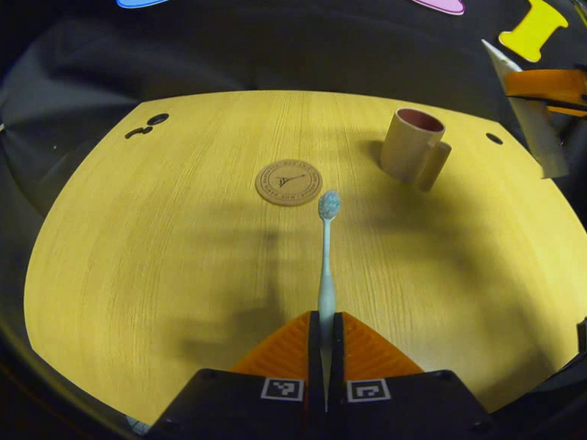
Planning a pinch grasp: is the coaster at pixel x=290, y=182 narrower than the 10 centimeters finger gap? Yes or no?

Yes

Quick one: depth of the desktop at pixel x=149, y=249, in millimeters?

In this image, the depth of the desktop at pixel x=149, y=249 is roughly 205 millimeters.

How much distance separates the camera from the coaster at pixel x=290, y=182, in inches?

Along the camera's viewing axis, the coaster at pixel x=290, y=182 is 11.8 inches out.

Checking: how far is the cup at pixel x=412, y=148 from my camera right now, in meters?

From the viewpoint of this photo, the cup at pixel x=412, y=148 is 0.289 meters away.

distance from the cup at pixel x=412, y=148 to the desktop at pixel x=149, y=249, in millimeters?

The actual distance between the cup at pixel x=412, y=148 and the desktop at pixel x=149, y=249 is close to 341 millimeters.

